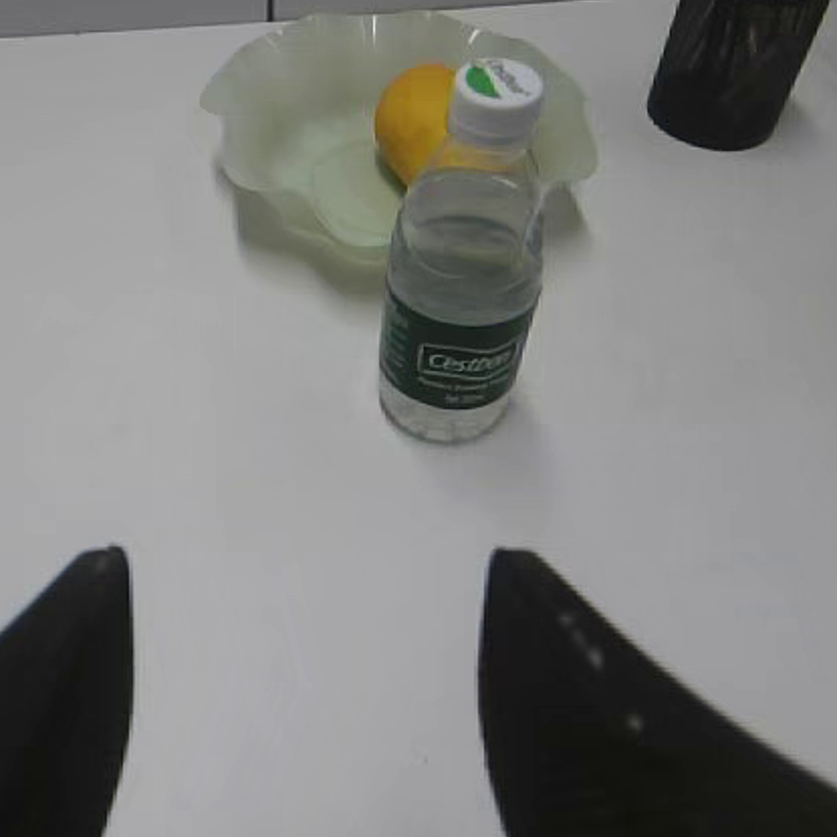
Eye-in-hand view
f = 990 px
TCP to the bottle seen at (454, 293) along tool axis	26.4 cm
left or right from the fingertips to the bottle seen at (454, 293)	right
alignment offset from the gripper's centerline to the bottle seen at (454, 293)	right by 6.2 cm and down by 4.2 cm
